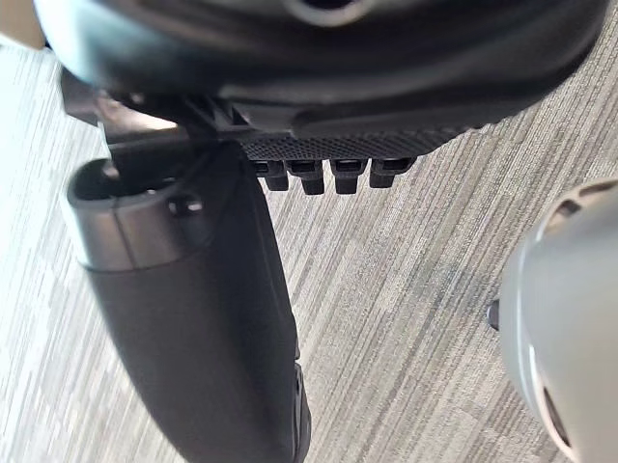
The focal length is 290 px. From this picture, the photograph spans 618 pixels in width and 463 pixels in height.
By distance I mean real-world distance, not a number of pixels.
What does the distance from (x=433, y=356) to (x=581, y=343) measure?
504 mm

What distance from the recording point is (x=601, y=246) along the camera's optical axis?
5.21 inches

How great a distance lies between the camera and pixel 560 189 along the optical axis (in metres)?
0.50

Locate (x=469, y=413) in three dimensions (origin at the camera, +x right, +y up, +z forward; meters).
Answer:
(0.287, -0.332, 0.544)

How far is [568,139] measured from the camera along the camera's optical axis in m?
0.50

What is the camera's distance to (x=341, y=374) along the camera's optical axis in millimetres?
653

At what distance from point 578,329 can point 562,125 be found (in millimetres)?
537

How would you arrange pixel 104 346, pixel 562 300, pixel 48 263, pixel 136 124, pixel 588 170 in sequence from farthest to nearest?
pixel 48 263
pixel 104 346
pixel 588 170
pixel 562 300
pixel 136 124

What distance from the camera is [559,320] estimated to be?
0.476ft

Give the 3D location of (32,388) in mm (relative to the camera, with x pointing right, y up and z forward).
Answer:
(-1350, -726, 1349)

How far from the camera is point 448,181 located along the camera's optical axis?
579 millimetres

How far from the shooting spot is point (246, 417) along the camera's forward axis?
59 millimetres

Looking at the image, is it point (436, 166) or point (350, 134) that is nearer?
point (350, 134)

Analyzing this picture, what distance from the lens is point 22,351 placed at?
4.682 ft

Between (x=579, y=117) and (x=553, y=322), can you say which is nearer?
(x=553, y=322)

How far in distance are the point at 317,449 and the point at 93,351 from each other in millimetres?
992

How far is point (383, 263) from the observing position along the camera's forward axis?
2.042 ft

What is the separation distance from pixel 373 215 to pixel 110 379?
44.47 inches

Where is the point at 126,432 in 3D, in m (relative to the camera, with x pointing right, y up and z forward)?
(-0.643, -0.670, 0.983)

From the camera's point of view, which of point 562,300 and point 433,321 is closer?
point 562,300

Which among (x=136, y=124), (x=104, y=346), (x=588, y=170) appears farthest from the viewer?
(x=104, y=346)

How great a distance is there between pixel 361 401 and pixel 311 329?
0.18 m

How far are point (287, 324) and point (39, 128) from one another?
2.18m
